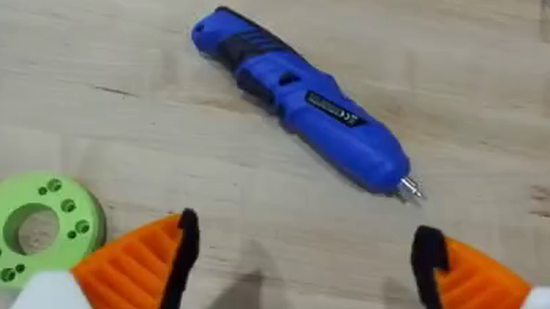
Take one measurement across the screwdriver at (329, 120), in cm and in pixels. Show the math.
True size ≈ 22.1 cm
Edges: (208, 14), (417, 198)
Size in the image = √((417 − 208)² + (198 − 14)²) = 278 px
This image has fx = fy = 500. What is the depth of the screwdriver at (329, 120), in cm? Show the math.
Depth = focal length × true size / size in the image = 500 × 22.1 / 278 = 39.7 cm
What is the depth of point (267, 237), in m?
0.383
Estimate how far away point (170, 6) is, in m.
0.433
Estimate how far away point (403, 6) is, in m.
0.454
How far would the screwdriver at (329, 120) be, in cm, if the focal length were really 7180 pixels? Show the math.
Depth = focal length × true size / size in the image = 7180 × 22.1 / 278 = 570.8 cm
